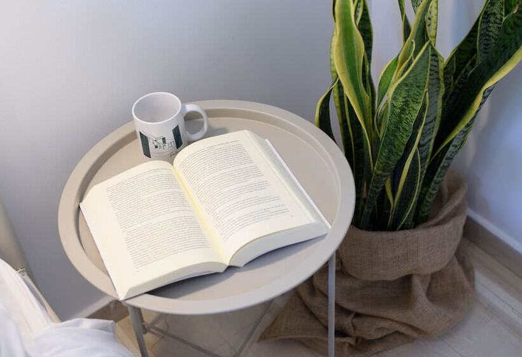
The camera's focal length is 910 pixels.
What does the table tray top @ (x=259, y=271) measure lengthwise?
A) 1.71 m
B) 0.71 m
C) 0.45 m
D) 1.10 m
C
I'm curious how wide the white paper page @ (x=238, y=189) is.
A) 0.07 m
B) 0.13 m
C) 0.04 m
B
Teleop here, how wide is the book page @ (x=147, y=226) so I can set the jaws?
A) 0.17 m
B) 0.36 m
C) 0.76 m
A
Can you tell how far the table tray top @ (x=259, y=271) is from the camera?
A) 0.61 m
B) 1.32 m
B
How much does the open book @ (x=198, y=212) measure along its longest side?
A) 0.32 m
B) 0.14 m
A
